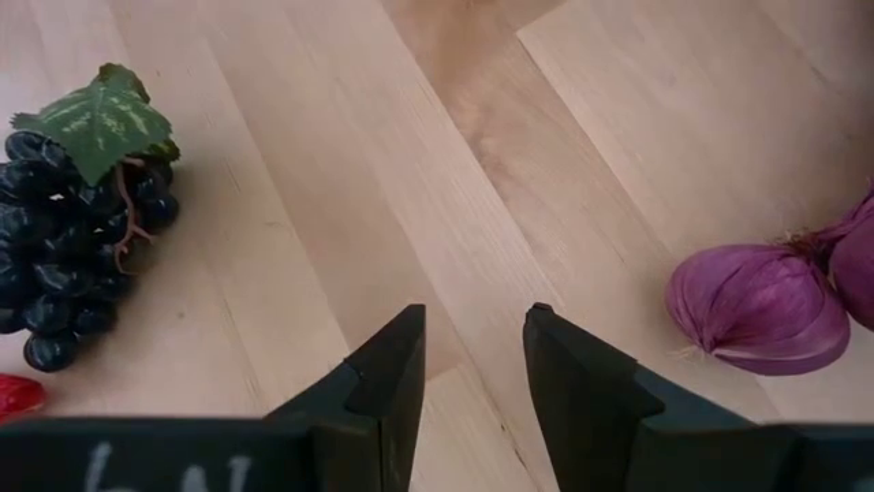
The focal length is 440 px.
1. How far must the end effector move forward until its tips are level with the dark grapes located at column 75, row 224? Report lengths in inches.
It's 3.3 in.
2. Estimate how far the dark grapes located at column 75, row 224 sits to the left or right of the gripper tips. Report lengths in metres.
Something like 0.166 m to the left.
